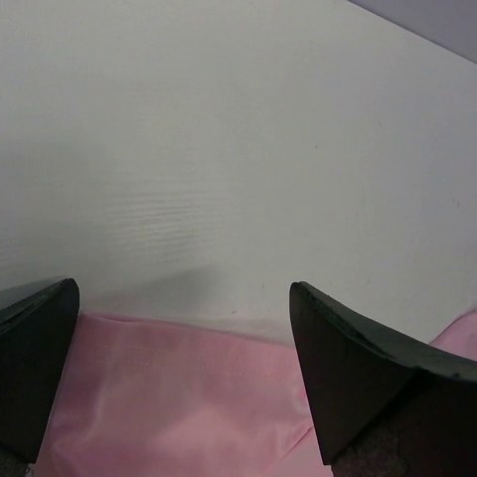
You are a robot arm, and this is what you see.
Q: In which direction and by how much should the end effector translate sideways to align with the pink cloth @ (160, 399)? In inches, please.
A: It comes to 0.4 inches to the left.
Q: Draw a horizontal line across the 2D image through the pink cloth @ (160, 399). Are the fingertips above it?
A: Yes.
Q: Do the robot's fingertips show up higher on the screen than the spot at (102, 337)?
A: Yes.
